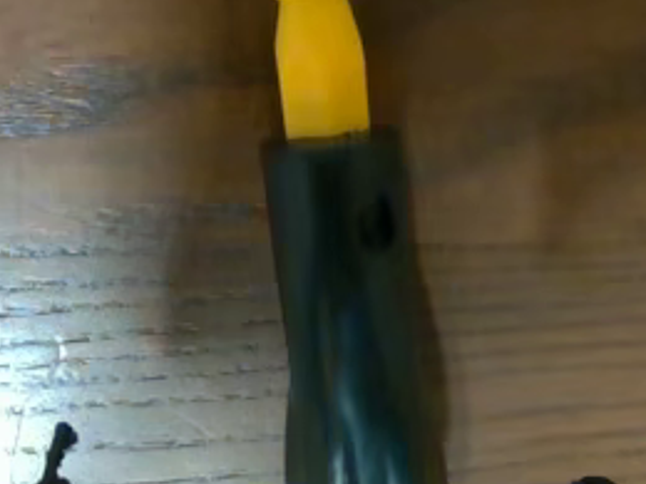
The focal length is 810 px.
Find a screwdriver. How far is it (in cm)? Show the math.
Location: (363, 425)
Opposite edges: (273, 228), (411, 219)
Apparent size = sqrt((411 - 273)**2 + (228 - 219)**2) = 138 px
Actual size ~ 1.8 cm
Distance = focal length * actual size / apparent size = 810 * 1.8 / 138 = 10.6 cm
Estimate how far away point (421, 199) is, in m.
0.12
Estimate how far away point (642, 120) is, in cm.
11.9
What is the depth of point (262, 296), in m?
0.12
